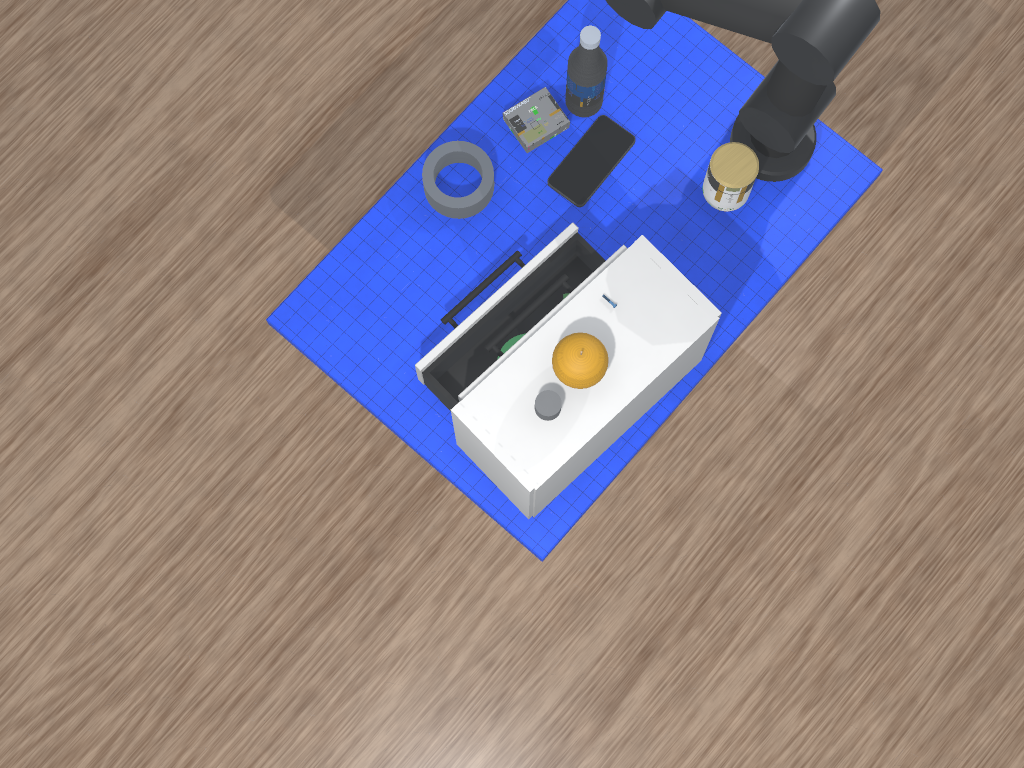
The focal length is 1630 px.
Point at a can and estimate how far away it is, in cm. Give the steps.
Position in the image: (730, 176)
Opposite edges: (707, 169), (753, 184)
Span in pixels = √((753 - 707)² + (184 - 169)²) = 48 px
Real span ≈ 7.2 cm
Distance = focal length × real span / span in pixels = 1630 × 7.2 / 48 = 244.5 cm
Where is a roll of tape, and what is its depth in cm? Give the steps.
Position in the image: (447, 158)
Opposite edges: (458, 141), (458, 218)
Span in pixels = 218 - 141 = 77 px
Real span ≈ 12.0 cm
Distance = focal length × real span / span in pixels = 1630 × 12.0 / 77 = 254.0 cm
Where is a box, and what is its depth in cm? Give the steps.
Position in the image: (536, 120)
Opposite edges: (513, 133), (558, 106)
Span in pixels = √((558 - 513)² + (133 - 106)²) = 52 px
Real span ≈ 8.4 cm
Distance = focal length × real span / span in pixels = 1630 × 8.4 / 52 = 263.3 cm
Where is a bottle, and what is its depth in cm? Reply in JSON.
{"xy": [586, 74], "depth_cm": 244.0}
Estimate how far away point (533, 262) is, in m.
2.42
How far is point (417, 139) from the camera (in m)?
3.44
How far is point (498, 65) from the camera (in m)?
3.48
